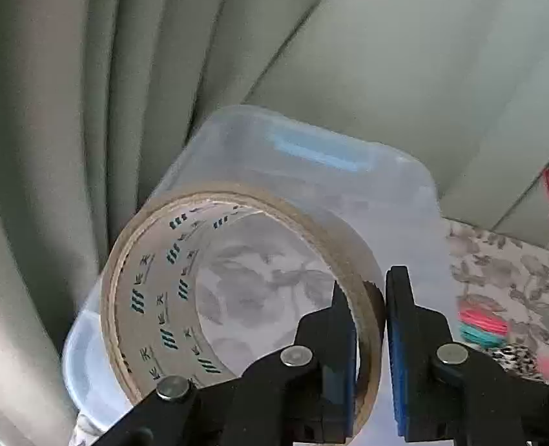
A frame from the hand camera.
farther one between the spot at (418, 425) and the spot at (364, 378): the spot at (364, 378)
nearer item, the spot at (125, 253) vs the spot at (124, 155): the spot at (125, 253)
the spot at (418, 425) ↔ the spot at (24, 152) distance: 25.6 cm
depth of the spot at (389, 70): 38.6 cm
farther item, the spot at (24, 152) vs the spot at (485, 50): the spot at (485, 50)
